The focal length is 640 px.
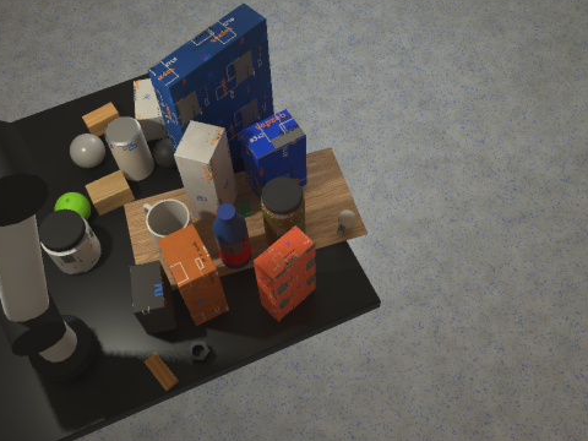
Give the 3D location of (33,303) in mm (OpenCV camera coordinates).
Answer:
(-352, 111, 845)

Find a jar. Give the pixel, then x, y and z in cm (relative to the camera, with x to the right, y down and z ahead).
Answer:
[69,241], at (-37.4, 3.5, 104.4)

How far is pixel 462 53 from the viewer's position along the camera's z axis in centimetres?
249.9

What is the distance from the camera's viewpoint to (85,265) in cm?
110.3

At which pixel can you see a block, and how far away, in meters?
(109, 192), 1.156 meters

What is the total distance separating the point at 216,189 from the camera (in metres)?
1.063

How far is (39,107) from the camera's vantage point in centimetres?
243.3

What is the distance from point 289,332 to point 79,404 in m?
0.358

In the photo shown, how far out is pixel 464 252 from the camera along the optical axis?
6.812ft

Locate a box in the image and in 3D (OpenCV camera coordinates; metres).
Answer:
(152, 297), at (-0.223, 0.120, 0.993)

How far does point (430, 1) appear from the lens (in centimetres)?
264.5

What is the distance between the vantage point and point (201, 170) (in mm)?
1021

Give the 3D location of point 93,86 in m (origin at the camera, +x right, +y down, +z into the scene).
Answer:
(-0.792, -0.530, 2.477)

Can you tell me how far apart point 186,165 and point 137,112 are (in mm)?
265

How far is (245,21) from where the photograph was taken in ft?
3.331
